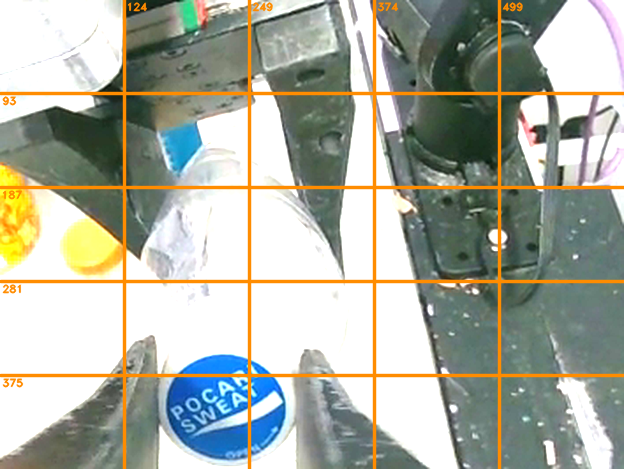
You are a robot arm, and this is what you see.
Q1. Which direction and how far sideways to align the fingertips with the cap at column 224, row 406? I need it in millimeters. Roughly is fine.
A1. 2 left

